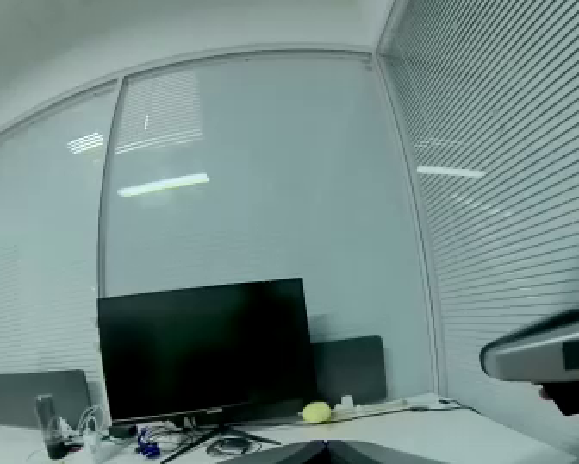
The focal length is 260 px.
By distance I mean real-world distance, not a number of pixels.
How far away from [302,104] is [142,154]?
75.0cm

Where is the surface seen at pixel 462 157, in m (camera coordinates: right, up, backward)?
(0.561, 0.282, -0.783)

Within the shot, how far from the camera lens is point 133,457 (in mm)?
510

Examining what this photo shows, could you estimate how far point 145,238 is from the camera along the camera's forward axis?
1.023 meters

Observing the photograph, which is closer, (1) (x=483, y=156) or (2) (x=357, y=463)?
(2) (x=357, y=463)

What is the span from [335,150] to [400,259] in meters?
0.544

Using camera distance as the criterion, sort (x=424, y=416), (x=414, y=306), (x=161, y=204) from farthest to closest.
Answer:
(x=161, y=204), (x=414, y=306), (x=424, y=416)

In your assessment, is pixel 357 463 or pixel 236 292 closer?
pixel 357 463

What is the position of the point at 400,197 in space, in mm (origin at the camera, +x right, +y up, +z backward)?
(464, 164, -1075)

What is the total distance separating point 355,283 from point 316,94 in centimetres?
93.5

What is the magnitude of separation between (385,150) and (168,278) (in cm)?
105.3

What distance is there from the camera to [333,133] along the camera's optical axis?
1.183 meters

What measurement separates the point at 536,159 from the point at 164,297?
3.423ft

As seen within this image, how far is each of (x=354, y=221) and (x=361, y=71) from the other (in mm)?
898

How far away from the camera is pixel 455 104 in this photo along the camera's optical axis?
0.805 metres

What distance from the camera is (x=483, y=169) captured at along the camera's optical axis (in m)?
0.680

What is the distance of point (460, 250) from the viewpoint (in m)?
0.784

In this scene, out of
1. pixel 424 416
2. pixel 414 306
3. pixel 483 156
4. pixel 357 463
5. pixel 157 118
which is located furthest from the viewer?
pixel 157 118

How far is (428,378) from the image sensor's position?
0.802m

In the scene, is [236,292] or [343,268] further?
[343,268]

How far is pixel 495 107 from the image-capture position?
61.4 centimetres

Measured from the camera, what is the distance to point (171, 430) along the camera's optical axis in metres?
0.635

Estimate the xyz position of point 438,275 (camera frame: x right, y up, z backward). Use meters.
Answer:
(0.587, -0.145, -0.919)
